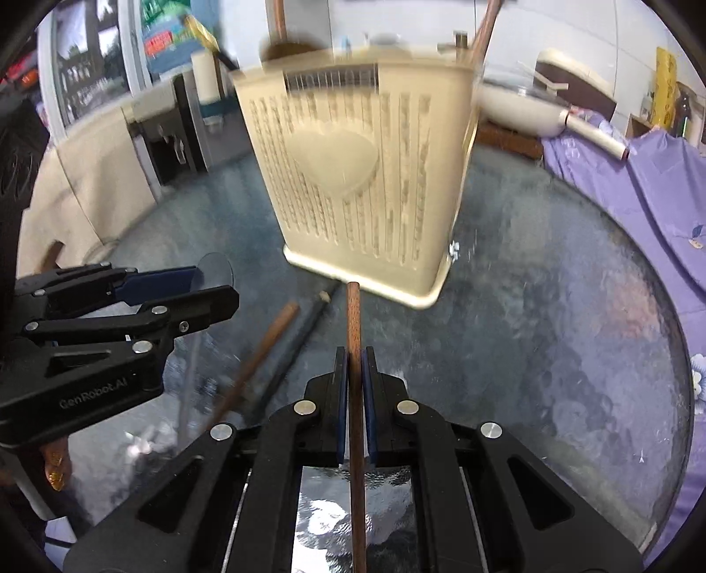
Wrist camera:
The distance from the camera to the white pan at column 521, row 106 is 17.2 in.
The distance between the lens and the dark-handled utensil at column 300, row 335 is 7.0 in.
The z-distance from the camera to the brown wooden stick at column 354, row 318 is 5.4 in.
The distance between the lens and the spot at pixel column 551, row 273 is 7.9 in.
